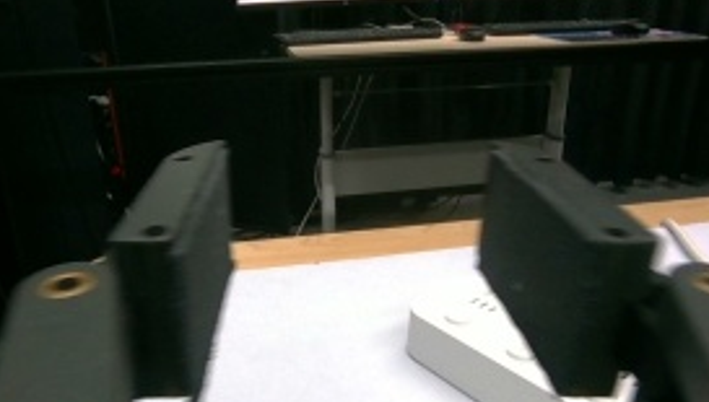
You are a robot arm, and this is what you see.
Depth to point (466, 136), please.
244.5 centimeters.
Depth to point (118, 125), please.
209.8 centimeters.
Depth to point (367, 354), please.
34.8 centimeters.
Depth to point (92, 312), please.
6.6 centimeters.
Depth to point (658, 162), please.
283.9 centimeters.
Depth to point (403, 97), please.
235.7 centimeters.
